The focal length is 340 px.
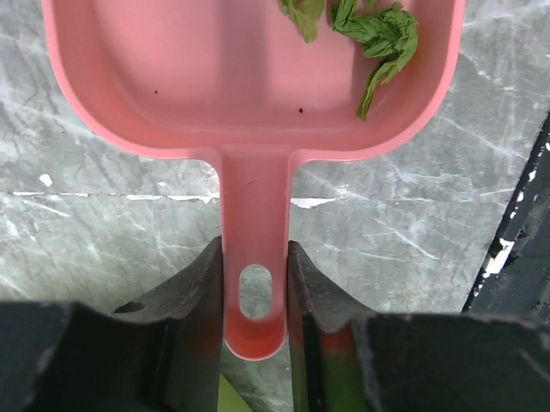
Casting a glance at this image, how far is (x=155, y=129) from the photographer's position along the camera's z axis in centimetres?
14.3

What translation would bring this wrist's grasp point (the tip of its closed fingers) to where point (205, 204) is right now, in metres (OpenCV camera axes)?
(-0.032, -0.020, 0.037)

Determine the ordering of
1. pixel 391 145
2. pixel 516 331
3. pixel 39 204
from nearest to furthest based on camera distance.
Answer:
pixel 516 331 < pixel 391 145 < pixel 39 204

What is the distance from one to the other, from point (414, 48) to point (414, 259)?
0.417 ft

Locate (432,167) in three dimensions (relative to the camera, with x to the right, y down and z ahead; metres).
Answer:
(0.084, -0.021, 0.177)

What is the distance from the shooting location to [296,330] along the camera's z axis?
80 mm

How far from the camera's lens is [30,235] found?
195mm

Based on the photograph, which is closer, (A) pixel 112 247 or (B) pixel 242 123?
(B) pixel 242 123

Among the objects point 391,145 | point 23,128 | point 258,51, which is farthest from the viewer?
point 23,128

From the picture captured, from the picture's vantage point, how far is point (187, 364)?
6.9 centimetres

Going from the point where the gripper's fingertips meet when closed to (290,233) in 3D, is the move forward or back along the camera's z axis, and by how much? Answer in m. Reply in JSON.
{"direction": "forward", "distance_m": 0.047}

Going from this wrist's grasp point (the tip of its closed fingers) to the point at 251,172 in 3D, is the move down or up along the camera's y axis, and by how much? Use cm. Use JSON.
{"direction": "up", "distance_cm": 3.1}

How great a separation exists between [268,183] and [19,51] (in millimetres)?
127

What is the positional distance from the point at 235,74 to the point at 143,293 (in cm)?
15.2

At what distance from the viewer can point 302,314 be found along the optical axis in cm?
7.4

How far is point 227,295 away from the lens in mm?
126

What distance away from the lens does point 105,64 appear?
13.6 cm

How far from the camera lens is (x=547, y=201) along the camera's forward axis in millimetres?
187

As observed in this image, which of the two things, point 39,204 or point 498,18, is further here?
point 39,204

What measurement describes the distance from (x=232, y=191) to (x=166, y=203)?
74mm

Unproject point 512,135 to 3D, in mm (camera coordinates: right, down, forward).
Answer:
(121, -37, 169)

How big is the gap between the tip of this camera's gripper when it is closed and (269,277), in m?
0.07

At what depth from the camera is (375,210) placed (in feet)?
0.62

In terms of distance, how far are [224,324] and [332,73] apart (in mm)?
112

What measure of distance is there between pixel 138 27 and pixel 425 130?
14.0 cm

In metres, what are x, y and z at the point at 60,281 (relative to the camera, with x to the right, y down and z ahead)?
(-0.136, 0.047, 0.213)

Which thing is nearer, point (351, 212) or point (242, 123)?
point (242, 123)
